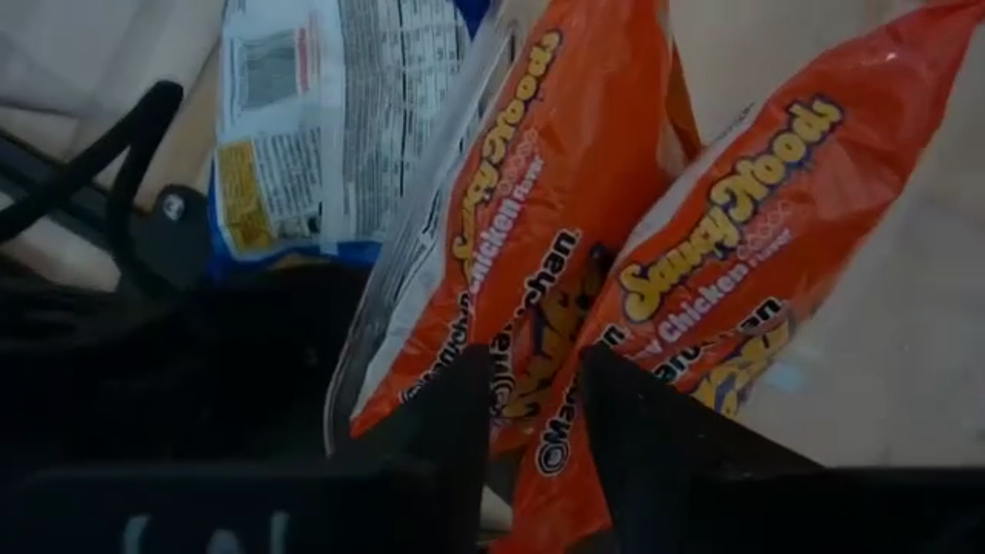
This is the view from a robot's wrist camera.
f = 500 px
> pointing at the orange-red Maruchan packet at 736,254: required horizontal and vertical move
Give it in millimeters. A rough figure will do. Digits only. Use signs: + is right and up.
+39, +26
